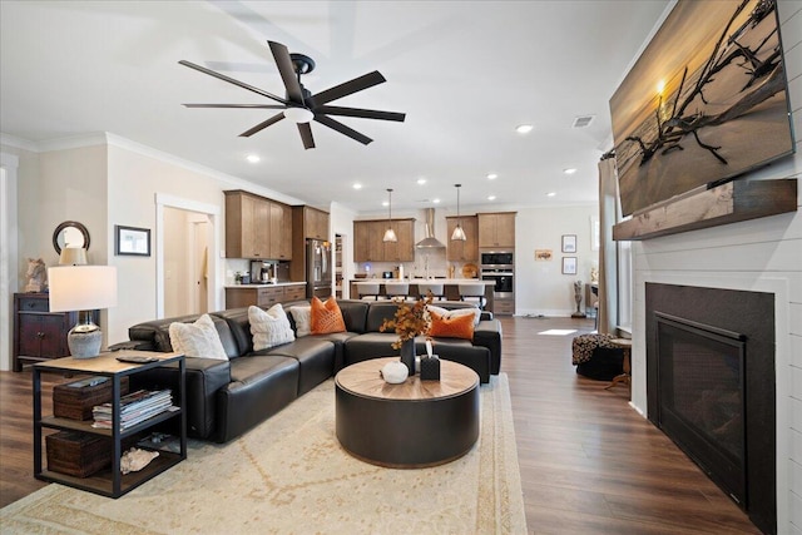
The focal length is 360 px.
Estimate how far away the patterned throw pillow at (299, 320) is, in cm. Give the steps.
Edge pixels: (299, 305), (299, 337)
Actual size ≈ 38.5 cm
Apparent size = 337 − 305 = 32 px
Distance = focal length × actual size / apparent size = 360 × 38.5 / 32 = 433.1 cm
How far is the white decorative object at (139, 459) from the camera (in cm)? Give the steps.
Edge pixels: (121, 473), (157, 451)
Actual size ≈ 25.8 cm
Apparent size = √((157 − 121)² + (473 − 451)²) = 42 px
Distance = focal length × actual size / apparent size = 360 × 25.8 / 42 = 221.1 cm
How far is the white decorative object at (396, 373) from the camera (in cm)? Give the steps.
Edge pixels: (380, 372), (409, 372)
Actual size ≈ 19.8 cm
Apparent size = 409 − 380 = 29 px
Distance = focal length × actual size / apparent size = 360 × 19.8 / 29 = 245.8 cm
